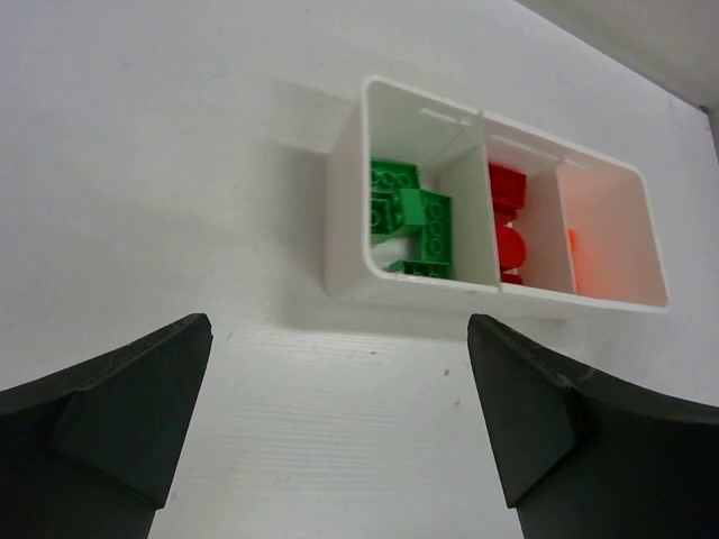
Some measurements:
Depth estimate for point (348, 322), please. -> About 33.7 centimetres
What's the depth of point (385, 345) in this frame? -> About 34.6 centimetres
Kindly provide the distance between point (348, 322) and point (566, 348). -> About 24.1 centimetres
